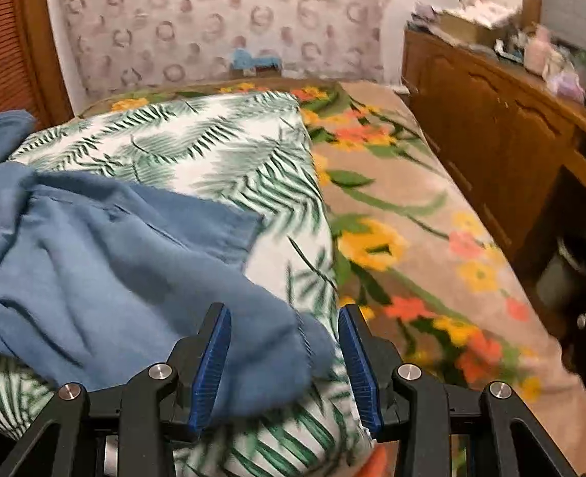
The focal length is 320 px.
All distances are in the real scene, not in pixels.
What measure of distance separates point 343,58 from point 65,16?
1959 mm

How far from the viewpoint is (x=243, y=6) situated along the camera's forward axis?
65.21 inches

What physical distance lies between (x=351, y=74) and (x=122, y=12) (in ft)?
5.37

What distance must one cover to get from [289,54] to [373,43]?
24.26 inches

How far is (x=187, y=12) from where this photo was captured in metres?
1.60

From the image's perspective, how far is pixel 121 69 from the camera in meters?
1.71

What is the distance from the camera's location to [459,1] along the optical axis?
51.40 inches

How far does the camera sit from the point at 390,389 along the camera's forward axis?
7.7 cm

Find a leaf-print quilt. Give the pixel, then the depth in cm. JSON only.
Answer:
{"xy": [205, 139], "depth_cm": 38.5}

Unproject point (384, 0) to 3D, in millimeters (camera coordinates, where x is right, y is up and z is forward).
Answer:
(659, 1652, 1749)

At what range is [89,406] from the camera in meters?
0.07

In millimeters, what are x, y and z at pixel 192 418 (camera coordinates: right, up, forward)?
(-23, -43, 66)

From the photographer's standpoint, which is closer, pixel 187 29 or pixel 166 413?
pixel 166 413

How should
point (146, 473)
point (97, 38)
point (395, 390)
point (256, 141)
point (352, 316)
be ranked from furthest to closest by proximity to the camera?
1. point (97, 38)
2. point (256, 141)
3. point (352, 316)
4. point (395, 390)
5. point (146, 473)

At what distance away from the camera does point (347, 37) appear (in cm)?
189.1

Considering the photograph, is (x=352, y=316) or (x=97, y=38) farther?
(x=97, y=38)

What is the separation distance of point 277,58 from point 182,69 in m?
0.64

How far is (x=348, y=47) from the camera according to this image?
1.94m
